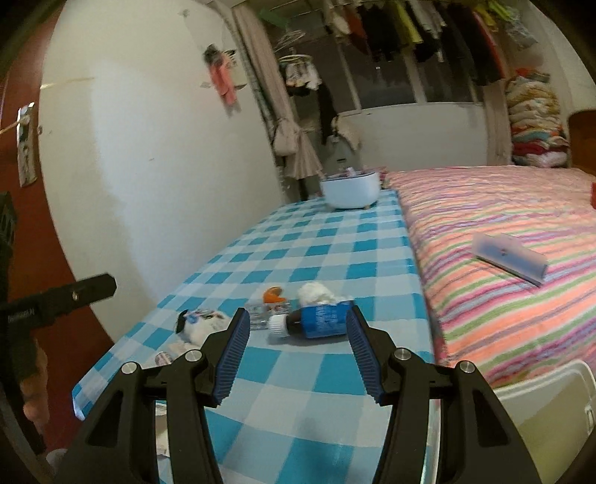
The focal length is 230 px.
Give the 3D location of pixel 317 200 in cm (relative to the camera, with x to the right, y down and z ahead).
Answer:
(9.6, -25.1, 107.0)

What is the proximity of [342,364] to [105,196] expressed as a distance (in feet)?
2.498

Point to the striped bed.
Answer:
(502, 260)

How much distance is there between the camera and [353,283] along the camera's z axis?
14.61 inches

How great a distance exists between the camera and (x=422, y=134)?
207.7 cm

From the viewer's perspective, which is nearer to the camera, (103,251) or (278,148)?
(103,251)

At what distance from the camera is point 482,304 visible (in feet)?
0.744

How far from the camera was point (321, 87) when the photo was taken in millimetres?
1563

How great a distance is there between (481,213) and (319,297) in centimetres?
51.1

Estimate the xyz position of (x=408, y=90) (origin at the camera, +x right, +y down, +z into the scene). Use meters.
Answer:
(1.267, -1.859, 1.902)

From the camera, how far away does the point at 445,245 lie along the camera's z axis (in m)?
0.394

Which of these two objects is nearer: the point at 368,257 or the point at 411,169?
the point at 368,257

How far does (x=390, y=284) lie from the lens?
1.112 ft

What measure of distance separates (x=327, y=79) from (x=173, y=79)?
6.720 ft

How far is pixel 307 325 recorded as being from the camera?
10.03 inches

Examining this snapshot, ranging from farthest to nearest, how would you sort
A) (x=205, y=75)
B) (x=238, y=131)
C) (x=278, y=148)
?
(x=278, y=148) → (x=238, y=131) → (x=205, y=75)

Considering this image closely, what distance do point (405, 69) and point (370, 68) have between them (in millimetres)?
418

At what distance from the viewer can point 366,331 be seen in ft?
0.299
